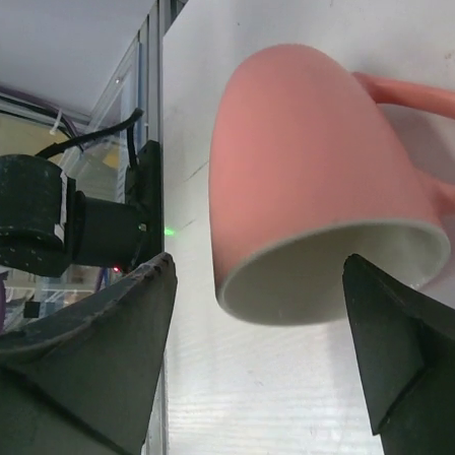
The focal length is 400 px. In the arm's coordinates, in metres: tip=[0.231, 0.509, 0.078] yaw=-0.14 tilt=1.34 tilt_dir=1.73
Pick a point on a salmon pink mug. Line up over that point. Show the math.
Salmon pink mug: pixel (317, 185)
Going straight down, the gripper lands at: (322, 270)
Gap right in the image: about 0.041 m
Gap up in the image: about 0.015 m
Image right, in the arm's axes = (cos(yaw), sin(yaw)) = (cos(-0.14), sin(-0.14)) = (0.990, -0.140)
Image up, in the arm's axes = (-sin(yaw), cos(yaw)) = (0.140, 0.990)
Move = gap right * image right + gap up * image up = 0.041 * (0.990, -0.140) + 0.015 * (0.140, 0.990) = (0.043, 0.009) m
Target = tip + move = (0.231, 0.509) + (0.043, 0.009) = (0.274, 0.518) m
Length of the move = sqrt(0.043^2 + 0.009^2) = 0.044 m
Lined up before moving (within 0.02 m)? 0.044 >= 0.02, so no
